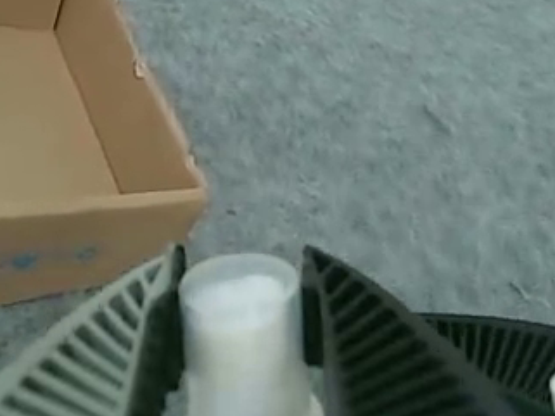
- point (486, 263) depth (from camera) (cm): 42
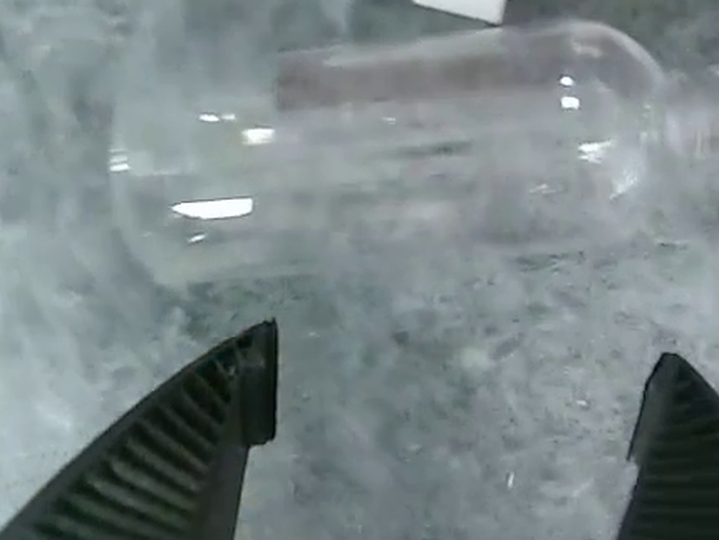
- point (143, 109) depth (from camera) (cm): 17
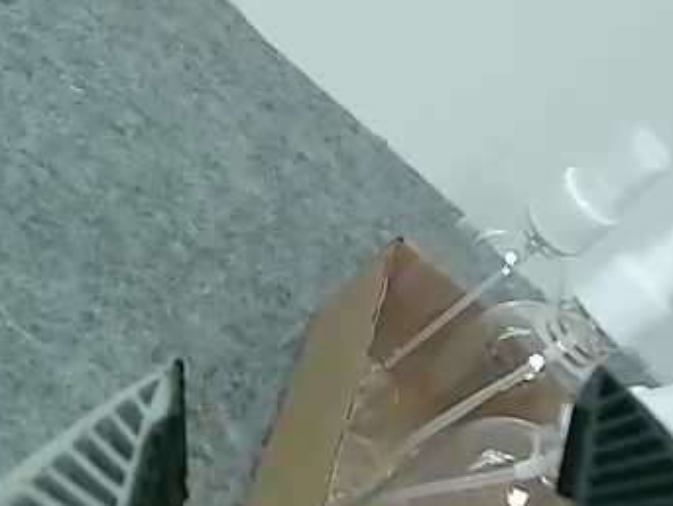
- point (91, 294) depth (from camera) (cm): 28
